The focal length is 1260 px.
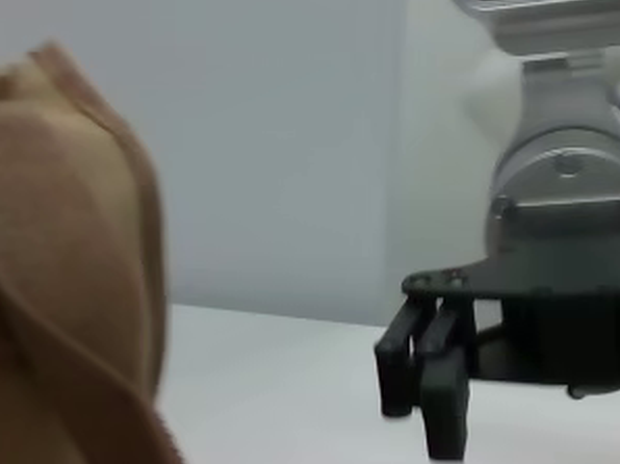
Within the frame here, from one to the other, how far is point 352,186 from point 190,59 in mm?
146

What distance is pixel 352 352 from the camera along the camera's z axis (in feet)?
2.687

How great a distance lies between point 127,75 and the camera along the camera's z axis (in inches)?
35.21

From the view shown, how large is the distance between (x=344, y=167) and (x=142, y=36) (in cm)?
17.1

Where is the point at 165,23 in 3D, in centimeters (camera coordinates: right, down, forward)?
(-10.2, -14.7, 88.5)

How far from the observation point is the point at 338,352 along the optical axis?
0.818 meters

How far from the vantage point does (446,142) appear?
201.7 centimetres

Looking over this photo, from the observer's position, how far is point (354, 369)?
2.570 ft

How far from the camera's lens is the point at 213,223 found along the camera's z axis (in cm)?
91.3

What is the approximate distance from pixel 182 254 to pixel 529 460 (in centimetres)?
35.1

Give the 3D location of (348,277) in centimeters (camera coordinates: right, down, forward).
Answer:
(2.7, 3.3, 91.8)

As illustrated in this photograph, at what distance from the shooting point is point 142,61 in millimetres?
892

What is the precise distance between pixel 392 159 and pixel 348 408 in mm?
238

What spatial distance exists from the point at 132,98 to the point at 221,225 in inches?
4.42

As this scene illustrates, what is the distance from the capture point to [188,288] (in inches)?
36.37

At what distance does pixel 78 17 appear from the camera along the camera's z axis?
35.01 inches

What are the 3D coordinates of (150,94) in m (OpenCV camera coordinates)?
(-0.113, -0.098, 0.896)
